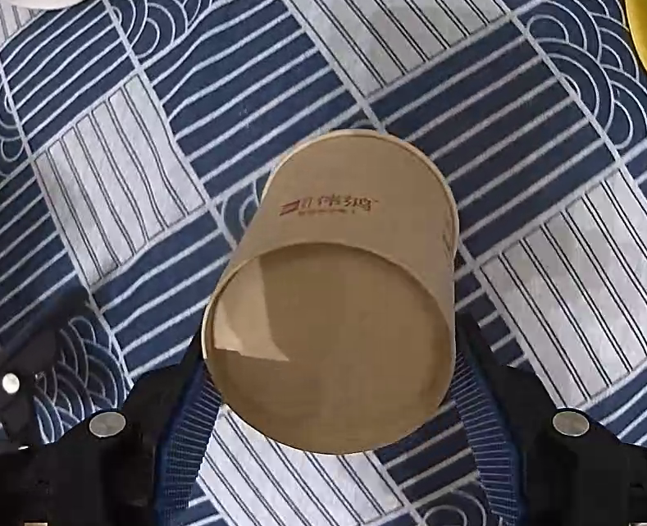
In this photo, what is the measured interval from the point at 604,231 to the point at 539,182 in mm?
33

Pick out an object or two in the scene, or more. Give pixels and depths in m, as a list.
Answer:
- brown paper cup (342, 287): 0.094 m

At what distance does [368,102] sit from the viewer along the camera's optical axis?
0.619 feet

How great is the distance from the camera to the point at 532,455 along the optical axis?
0.241 ft

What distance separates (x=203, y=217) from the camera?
20.1cm

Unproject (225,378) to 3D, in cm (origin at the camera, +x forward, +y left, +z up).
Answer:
(10.5, 2.1, -2.5)

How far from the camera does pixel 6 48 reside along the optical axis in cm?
22.1

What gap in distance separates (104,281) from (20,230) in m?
0.059

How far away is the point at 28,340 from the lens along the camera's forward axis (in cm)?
16.4

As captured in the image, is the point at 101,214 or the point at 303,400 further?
the point at 101,214

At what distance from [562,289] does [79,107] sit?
0.226 m

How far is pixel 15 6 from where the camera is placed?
0.220m

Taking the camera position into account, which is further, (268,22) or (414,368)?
(268,22)

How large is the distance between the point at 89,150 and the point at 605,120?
0.734 feet

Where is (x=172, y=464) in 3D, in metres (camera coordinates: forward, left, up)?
(0.080, 0.026, -0.035)

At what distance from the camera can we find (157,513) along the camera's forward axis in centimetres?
6.8

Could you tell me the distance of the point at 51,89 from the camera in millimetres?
215

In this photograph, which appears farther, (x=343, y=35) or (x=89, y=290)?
(x=89, y=290)
